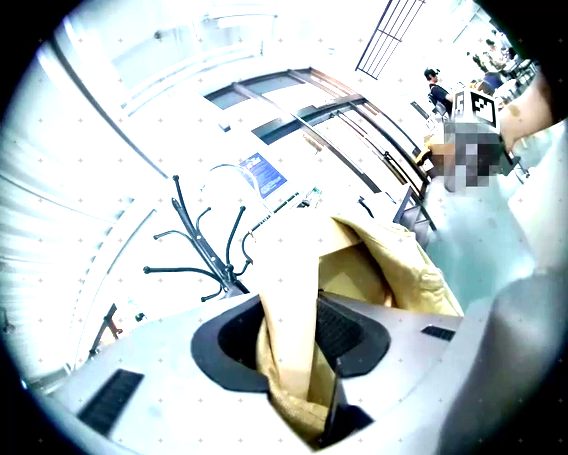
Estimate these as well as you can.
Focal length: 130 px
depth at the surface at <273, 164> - 1.2 m.
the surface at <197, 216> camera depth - 1.1 m.
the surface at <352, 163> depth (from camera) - 1.7 m.
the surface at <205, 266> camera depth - 0.8 m.
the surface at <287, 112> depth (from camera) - 1.8 m.
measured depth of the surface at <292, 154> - 1.7 m.
